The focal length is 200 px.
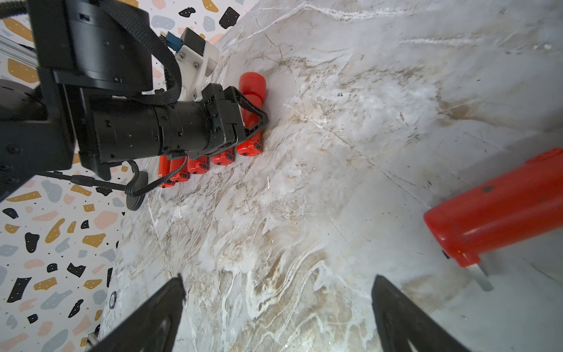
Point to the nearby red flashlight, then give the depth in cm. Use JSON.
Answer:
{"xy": [493, 210], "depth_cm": 12.0}

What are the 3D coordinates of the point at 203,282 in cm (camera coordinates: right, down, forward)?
(-12.2, 16.6, 32.6)

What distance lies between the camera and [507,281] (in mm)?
133

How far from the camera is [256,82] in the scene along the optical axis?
0.308 metres

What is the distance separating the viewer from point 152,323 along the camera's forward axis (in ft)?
0.236

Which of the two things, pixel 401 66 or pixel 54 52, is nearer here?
pixel 54 52

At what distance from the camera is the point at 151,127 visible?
7.40 inches

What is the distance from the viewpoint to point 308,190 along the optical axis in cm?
24.4

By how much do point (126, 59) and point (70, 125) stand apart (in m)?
0.064

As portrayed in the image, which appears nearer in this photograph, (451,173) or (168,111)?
(451,173)

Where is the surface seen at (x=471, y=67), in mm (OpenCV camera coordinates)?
(170, -88, 172)

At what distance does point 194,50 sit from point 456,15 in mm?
279

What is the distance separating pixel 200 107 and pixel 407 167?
226 millimetres

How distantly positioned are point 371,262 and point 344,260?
2.5cm

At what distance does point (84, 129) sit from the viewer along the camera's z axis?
0.166 metres

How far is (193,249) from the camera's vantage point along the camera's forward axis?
1.191ft

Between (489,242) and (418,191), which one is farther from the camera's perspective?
(418,191)

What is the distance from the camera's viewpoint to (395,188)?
186 mm
